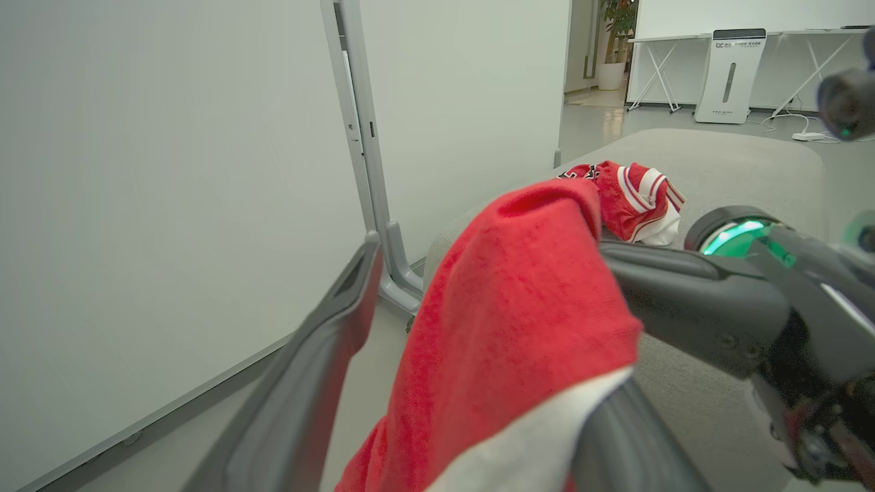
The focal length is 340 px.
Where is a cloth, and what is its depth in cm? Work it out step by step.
Pixel: (639, 197)
Opposite edges: (599, 164), (673, 240)
Span in the image = √((673 - 599)² + (240 - 164)²) = 106 px
Actual span ≈ 14.5 cm
Depth = focal length × actual span / span in the image = 340 × 14.5 / 106 = 46.5 cm
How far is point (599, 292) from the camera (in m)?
0.067
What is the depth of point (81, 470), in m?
0.572
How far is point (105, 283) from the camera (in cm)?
51.0
